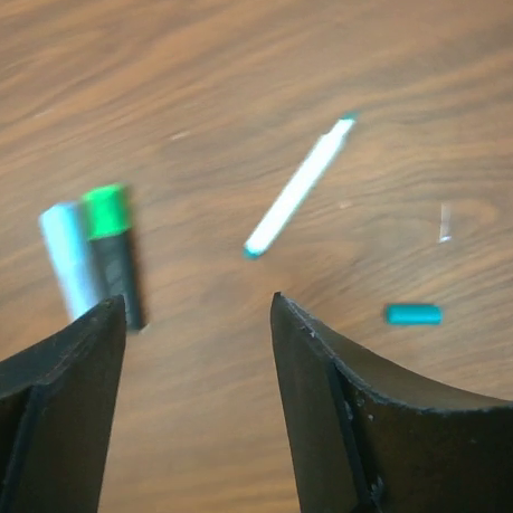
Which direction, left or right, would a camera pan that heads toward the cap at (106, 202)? Left
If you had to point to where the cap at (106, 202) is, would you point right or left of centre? Left
